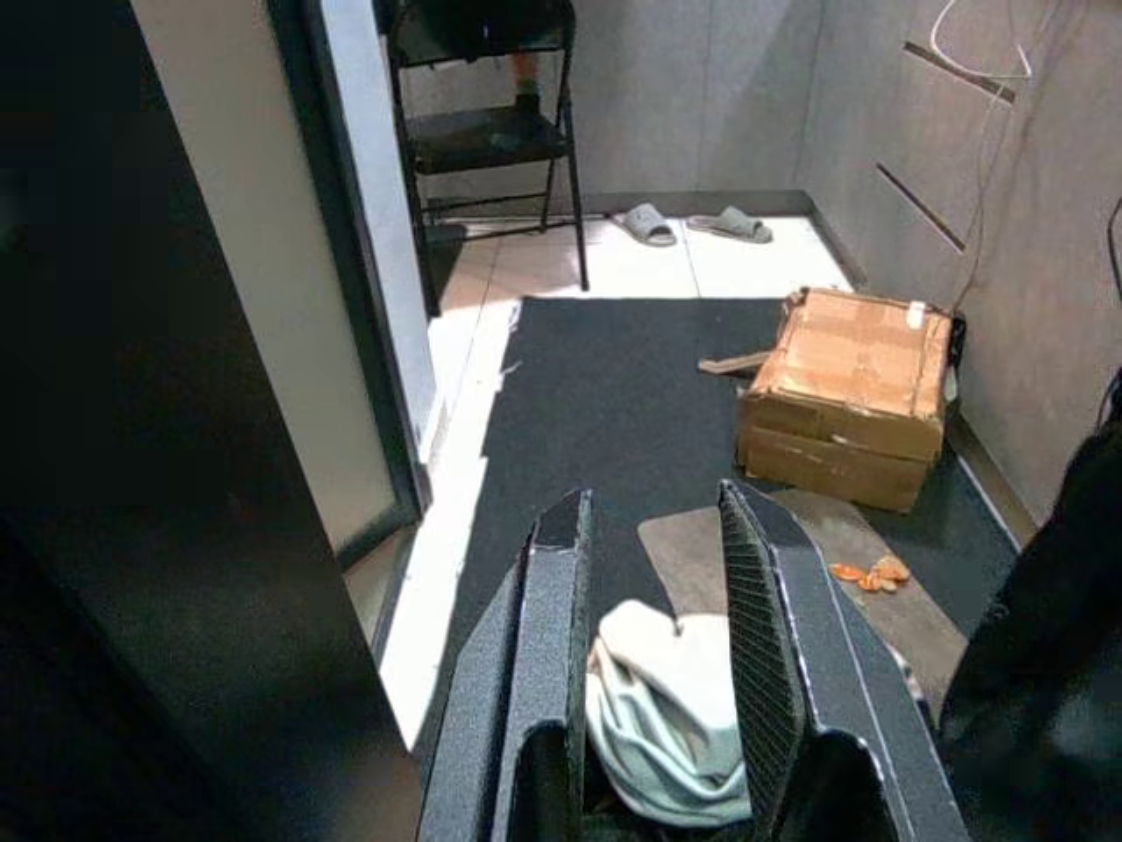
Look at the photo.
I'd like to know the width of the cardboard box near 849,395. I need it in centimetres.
~27.7 centimetres
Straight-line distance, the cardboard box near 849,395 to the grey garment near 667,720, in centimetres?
~84.6 centimetres
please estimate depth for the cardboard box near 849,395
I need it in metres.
~1.094 metres
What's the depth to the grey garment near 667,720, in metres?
~0.361 metres
